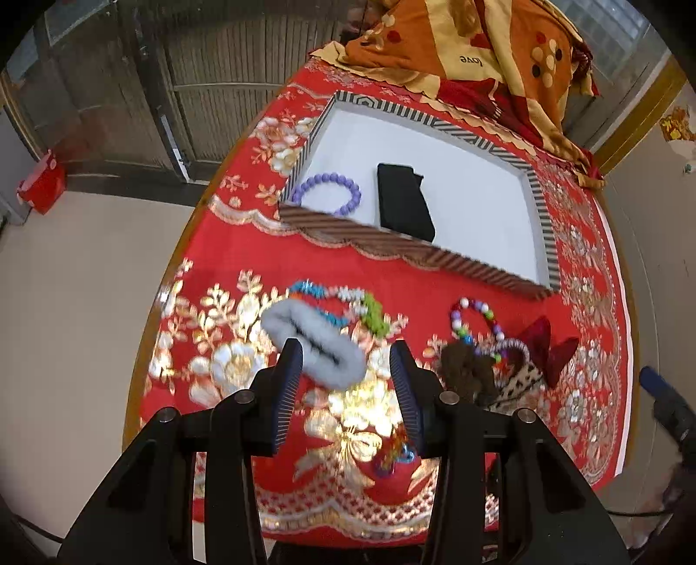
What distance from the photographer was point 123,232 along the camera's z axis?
1044 millimetres

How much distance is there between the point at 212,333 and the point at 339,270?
129 millimetres

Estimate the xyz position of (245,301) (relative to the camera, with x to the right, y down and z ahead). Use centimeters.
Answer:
(-8.7, 1.5, 22.6)

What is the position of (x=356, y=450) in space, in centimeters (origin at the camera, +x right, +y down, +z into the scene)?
(1.0, 14.0, 19.5)

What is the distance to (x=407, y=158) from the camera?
318 mm

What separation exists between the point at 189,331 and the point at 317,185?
0.649 feet

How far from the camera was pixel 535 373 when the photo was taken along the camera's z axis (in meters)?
0.204

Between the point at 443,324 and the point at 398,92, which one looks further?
the point at 398,92

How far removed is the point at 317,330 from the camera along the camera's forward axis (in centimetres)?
18.1

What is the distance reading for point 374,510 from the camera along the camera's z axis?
174mm

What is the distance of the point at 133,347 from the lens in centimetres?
88.7

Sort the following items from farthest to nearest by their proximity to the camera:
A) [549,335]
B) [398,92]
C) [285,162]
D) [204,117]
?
[204,117] > [398,92] > [285,162] > [549,335]

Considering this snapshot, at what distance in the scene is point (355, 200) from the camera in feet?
0.889

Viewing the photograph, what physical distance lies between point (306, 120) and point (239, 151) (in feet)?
0.375

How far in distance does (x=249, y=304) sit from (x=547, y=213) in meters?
0.391

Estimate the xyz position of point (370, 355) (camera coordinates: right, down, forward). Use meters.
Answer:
(0.023, 0.062, 0.226)

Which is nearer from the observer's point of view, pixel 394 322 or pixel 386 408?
pixel 386 408

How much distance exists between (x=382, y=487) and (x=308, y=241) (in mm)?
241

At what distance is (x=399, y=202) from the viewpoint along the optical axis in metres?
0.251

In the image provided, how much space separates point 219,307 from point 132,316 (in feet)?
3.666

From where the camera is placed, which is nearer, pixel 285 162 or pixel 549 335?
pixel 549 335

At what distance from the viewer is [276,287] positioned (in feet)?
0.769

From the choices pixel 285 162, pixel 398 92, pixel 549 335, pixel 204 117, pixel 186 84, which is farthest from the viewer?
pixel 204 117
